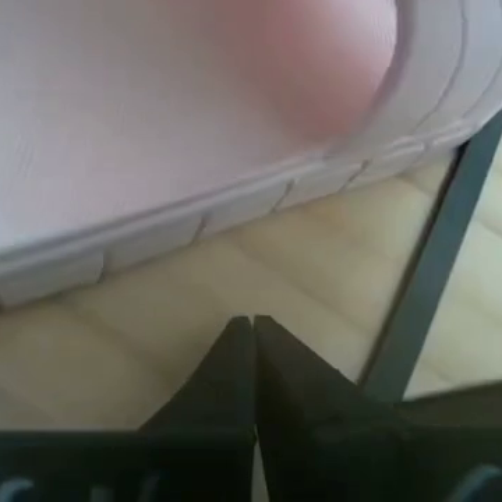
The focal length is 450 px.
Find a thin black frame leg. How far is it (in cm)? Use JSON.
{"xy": [438, 251], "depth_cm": 13.1}
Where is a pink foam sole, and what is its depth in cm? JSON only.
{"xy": [117, 126], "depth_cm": 11.9}
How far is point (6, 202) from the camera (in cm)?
10.5
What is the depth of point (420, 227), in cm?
13.5
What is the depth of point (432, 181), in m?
0.142
